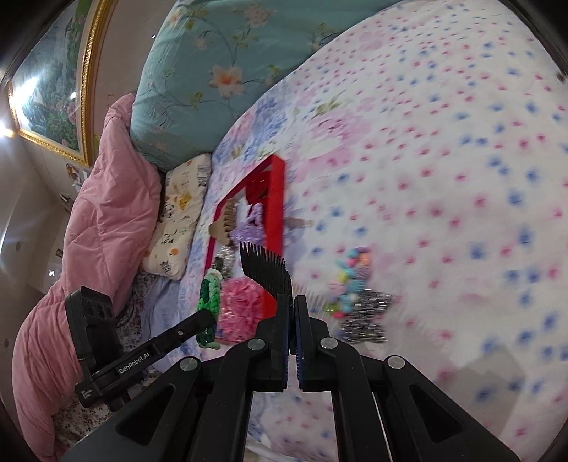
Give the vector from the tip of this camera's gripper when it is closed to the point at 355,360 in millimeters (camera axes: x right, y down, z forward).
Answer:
(23, 5, -61)

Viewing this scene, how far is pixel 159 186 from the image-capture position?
73.3 centimetres

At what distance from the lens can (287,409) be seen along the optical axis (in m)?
0.20

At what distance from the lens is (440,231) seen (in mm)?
137

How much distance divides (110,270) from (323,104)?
714 millimetres

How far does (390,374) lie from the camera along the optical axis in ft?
0.20

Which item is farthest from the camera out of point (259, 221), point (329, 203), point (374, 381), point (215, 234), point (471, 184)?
point (215, 234)

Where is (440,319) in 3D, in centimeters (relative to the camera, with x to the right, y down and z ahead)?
(10.3, 5.1, 11.7)

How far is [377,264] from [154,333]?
2.443 feet

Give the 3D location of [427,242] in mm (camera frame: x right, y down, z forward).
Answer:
(109, -1, 146)

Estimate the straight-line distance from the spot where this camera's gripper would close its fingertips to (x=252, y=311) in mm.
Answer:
137

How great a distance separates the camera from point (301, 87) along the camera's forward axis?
1.229ft

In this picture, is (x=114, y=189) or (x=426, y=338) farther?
(x=114, y=189)

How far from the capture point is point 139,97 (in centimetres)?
46.4

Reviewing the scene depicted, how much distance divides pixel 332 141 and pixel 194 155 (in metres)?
0.61

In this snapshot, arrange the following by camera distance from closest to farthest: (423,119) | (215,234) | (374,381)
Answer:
(374,381) → (423,119) → (215,234)

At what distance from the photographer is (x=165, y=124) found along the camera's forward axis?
0.55 meters

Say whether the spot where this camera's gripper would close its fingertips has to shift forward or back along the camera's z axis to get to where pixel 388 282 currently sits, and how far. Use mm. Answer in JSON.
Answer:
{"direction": "forward", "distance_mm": 41}

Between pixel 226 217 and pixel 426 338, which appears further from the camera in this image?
pixel 226 217

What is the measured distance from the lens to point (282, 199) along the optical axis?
12.47 inches

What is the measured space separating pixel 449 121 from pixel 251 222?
0.30 m

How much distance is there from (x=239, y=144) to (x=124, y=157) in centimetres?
46.8

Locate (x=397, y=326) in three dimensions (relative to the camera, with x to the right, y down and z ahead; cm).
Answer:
(8.6, 6.5, 14.9)

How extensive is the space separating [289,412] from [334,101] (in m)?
0.45

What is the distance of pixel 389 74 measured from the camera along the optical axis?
226 mm

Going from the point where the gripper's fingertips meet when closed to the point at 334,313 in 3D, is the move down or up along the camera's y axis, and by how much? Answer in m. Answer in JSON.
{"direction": "down", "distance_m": 0.032}

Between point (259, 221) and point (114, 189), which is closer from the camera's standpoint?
point (259, 221)
